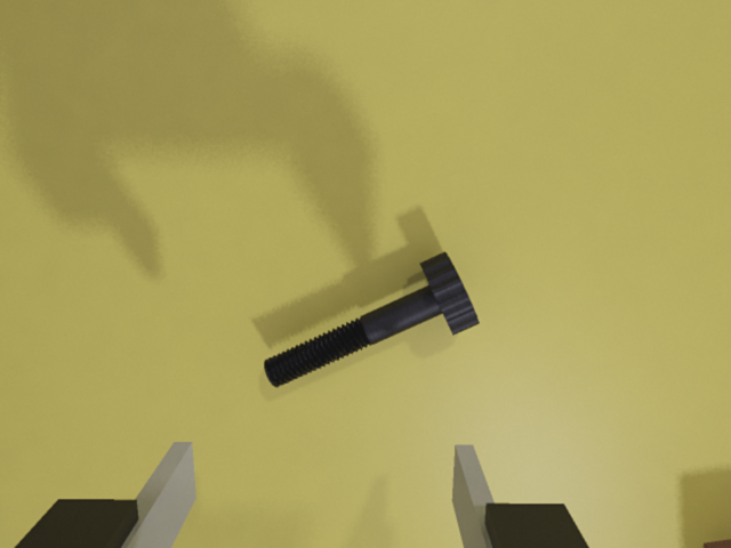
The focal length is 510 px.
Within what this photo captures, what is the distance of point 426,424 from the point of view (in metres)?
0.178

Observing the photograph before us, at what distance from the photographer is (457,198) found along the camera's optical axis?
16.0cm

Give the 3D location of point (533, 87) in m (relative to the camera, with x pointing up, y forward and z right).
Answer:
(0.056, 0.153, 0.050)

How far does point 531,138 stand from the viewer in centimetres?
15.6

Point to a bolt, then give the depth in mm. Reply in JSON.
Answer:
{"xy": [382, 323], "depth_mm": 152}

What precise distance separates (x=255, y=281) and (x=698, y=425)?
0.160m

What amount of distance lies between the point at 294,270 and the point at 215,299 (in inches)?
1.10

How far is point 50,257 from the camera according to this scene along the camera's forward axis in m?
0.165

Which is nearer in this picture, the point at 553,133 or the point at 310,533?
the point at 553,133

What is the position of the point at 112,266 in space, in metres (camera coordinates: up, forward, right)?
(0.002, 0.165, -0.082)

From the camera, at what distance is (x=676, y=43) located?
0.150 m

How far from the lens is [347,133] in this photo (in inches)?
6.13

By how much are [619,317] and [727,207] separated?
0.154 ft

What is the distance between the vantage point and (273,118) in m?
0.155

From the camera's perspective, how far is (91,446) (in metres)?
0.180

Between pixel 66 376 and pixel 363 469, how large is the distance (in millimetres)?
107

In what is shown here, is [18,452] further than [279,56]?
Yes

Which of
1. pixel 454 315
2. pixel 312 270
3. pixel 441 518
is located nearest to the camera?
pixel 454 315
